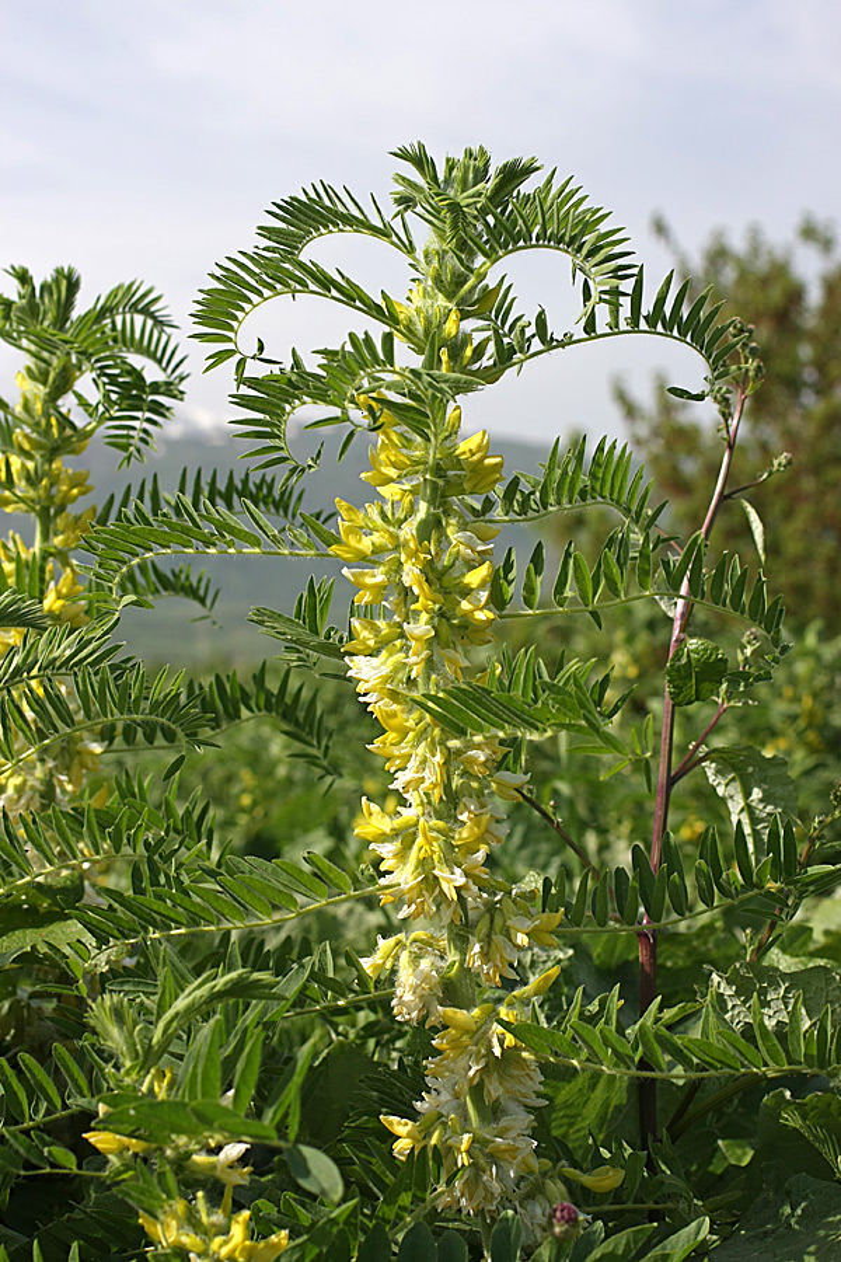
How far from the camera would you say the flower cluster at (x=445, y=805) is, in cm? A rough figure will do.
approx. 62 cm
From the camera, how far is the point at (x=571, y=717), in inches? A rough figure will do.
approx. 24 in
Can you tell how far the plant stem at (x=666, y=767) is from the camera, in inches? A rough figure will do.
approx. 29 in
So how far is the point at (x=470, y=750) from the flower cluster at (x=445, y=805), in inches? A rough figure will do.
approx. 1 in
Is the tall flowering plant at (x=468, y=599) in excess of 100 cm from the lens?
nope
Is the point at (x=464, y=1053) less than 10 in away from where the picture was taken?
nope
